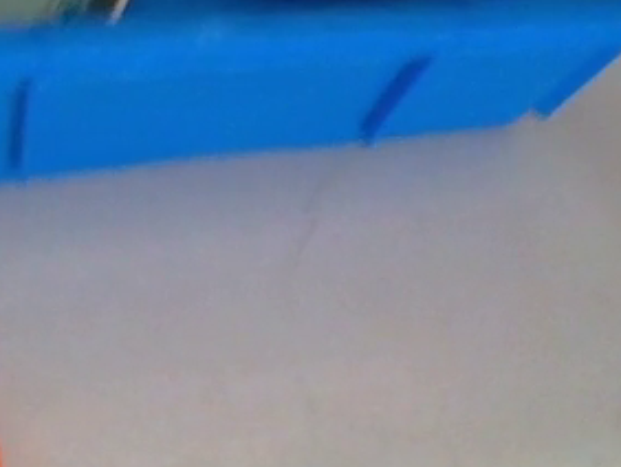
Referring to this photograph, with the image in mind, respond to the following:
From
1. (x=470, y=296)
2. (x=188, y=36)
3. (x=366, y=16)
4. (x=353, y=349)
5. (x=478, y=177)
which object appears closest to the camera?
(x=188, y=36)

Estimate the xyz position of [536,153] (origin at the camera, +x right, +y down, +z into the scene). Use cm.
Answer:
(10.8, -3.8, 43.1)

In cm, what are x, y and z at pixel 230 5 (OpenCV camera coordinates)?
(-3.6, -10.1, 39.6)

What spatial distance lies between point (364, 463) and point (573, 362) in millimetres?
114

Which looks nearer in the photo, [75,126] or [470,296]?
[75,126]

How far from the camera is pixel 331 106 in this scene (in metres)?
0.34

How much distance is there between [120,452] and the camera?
0.972 ft

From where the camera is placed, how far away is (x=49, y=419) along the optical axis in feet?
0.96

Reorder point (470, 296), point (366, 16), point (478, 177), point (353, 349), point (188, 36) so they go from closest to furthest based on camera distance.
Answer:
point (188, 36) → point (366, 16) → point (353, 349) → point (470, 296) → point (478, 177)

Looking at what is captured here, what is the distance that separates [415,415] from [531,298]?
85 mm

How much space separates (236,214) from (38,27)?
13.0 cm

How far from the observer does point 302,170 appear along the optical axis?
0.38m

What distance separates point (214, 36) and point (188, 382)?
12.6 centimetres

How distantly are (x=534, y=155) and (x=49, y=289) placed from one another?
0.24 metres

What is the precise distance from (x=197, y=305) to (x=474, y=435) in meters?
0.12

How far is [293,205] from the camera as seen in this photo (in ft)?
1.21

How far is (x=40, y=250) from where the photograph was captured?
0.32m

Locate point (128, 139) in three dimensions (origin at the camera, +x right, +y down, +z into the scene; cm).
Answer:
(-6.7, -3.4, 32.2)

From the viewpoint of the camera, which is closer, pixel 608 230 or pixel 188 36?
pixel 188 36

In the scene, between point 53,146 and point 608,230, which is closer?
point 53,146

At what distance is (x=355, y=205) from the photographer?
0.38 m

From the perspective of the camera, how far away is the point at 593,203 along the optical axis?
1.411ft

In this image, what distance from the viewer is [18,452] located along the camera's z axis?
0.932 feet
